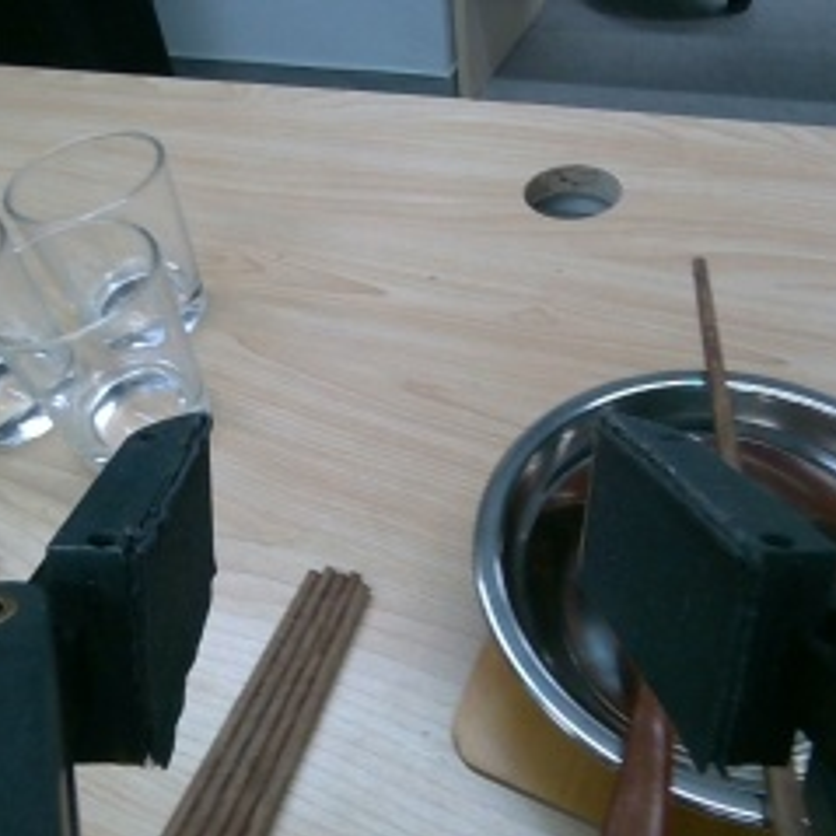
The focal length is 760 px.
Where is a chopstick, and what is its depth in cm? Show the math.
Location: (246, 774)
Edge pixels: (243, 695), (310, 733)
Span in the image = √((310 - 243)² + (733 - 695)²) = 77 px
Real span ≈ 2.5 cm
Depth = focal length · real span / span in the image = 760 · 2.5 / 77 = 24.7 cm
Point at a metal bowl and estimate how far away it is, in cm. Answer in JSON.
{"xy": [568, 694], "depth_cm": 19.1}
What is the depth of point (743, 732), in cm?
7.2
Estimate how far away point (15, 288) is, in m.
0.305
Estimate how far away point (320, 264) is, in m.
0.399
